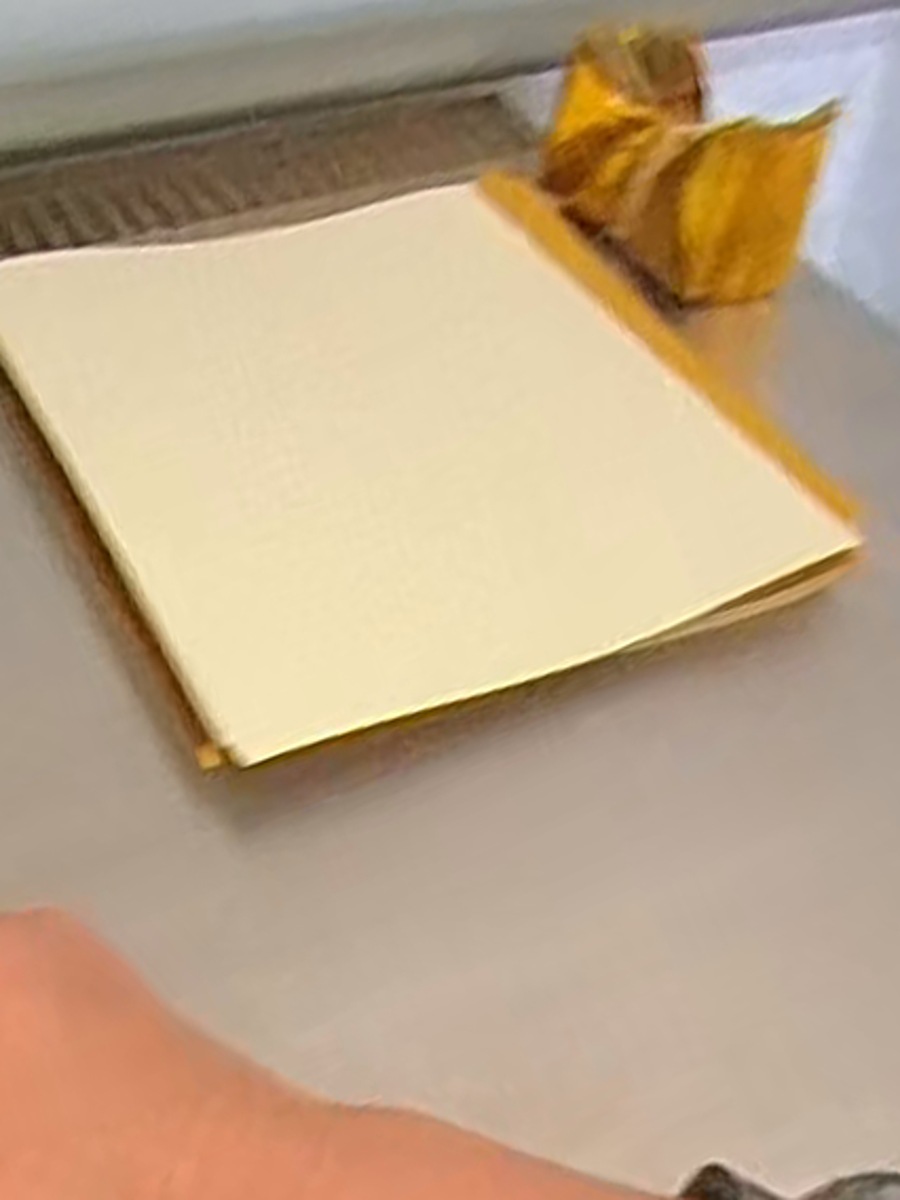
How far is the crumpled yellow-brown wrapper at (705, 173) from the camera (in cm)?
63.8
